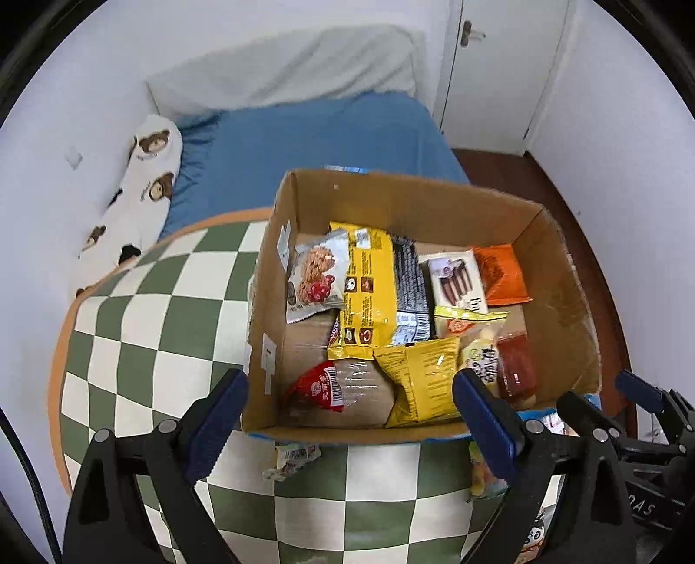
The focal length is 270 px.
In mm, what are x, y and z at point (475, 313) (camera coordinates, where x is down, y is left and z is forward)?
(18, -137, 261)

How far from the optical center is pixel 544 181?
6.028ft

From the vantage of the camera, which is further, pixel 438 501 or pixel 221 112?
pixel 221 112

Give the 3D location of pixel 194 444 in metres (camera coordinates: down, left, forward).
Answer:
(0.045, 0.047, 0.062)

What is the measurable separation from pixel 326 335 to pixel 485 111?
7.857 ft

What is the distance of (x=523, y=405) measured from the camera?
26.3cm

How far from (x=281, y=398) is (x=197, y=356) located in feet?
0.365

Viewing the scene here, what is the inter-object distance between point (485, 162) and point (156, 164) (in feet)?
7.798

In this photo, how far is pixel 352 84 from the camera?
3.716ft

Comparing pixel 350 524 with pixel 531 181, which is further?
pixel 531 181

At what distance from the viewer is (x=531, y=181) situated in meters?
1.818

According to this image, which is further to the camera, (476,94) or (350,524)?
(476,94)

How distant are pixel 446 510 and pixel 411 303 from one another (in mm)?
255

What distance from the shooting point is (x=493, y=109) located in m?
1.576

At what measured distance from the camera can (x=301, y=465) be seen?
0.230 meters

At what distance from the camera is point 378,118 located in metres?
1.091

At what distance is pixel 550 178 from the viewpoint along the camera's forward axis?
1748mm
